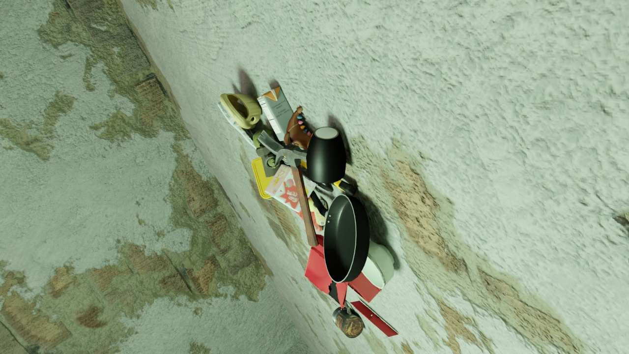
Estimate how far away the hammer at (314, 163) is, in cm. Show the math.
Edge pixels: (254, 134), (354, 194)
Physical size across the view ≈ 28.7 cm
Size in pixels = √((354 − 254)² + (194 − 134)²) = 117 px
Focal length ≈ 450 px
Distance from the camera = focal length × physical size / size in pixels = 450 × 28.7 / 117 = 110.4 cm
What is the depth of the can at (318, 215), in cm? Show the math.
Edge pixels: (315, 207), (323, 226)
Physical size across the view ≈ 5.9 cm
Size in pixels = √((323 − 315)² + (226 − 207)²) = 21 px
Distance from the camera = focal length × physical size / size in pixels = 450 × 5.9 / 21 = 126.4 cm
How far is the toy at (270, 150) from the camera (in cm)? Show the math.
Edge pixels: (256, 131), (273, 175)
Physical size across the view ≈ 13.8 cm
Size in pixels = √((273 − 256)² + (175 − 131)²) = 47 px
Distance from the camera = focal length × physical size / size in pixels = 450 × 13.8 / 47 = 132.1 cm
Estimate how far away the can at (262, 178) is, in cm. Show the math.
Edge pixels: (258, 157), (269, 199)
Physical size across the view ≈ 14.0 cm
Size in pixels = √((269 − 258)² + (199 − 157)²) = 43 px
Distance from the camera = focal length × physical size / size in pixels = 450 × 14.0 / 43 = 146.5 cm
